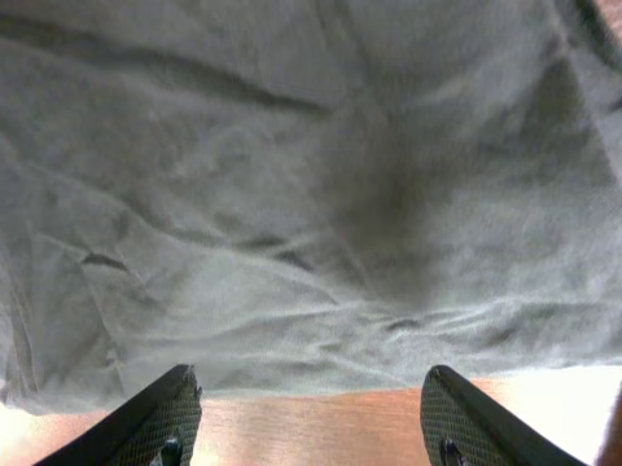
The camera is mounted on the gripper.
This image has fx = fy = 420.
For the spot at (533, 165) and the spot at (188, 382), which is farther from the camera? It's the spot at (533, 165).
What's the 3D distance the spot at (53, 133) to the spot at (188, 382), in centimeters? Estimated: 13.0 centimetres.
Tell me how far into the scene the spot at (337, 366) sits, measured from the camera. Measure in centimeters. 19.7 centimetres.
